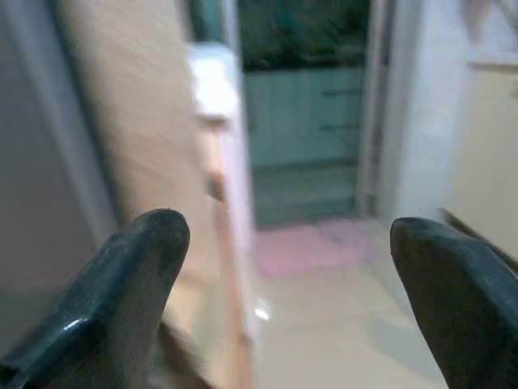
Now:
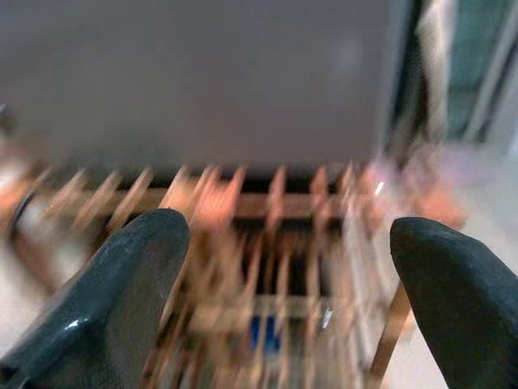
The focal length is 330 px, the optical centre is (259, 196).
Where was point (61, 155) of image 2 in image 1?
out of view
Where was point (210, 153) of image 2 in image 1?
out of view
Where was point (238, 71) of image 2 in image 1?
out of view
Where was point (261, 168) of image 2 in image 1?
out of view
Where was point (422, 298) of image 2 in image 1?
on the gripper
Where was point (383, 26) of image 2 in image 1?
hidden
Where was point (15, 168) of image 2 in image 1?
out of view
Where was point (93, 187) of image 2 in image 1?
out of view
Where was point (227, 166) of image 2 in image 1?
out of view
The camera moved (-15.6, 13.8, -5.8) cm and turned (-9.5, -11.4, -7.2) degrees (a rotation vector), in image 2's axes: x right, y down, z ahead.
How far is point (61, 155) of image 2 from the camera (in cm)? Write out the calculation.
Same point in image 1: out of view, so can't triangulate
Estimated depth ≈ 34.4 cm
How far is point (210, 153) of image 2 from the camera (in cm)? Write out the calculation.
Same point in image 1: out of view, so can't triangulate
Estimated depth ≈ 32.3 cm
